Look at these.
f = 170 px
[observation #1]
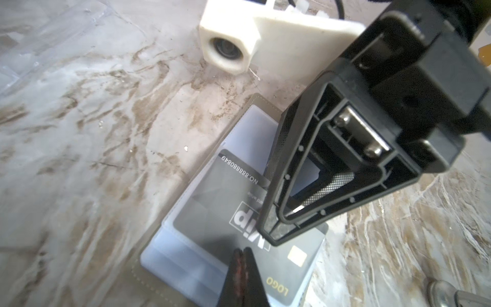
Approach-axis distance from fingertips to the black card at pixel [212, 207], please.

2.7 centimeters

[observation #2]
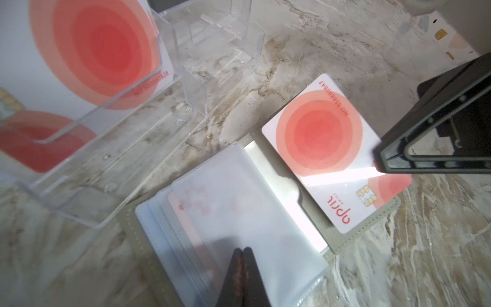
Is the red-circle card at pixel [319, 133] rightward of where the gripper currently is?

Yep

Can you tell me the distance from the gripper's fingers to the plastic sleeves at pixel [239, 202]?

2.9 centimeters

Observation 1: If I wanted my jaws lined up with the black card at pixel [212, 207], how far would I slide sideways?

Left by 2.0 centimeters

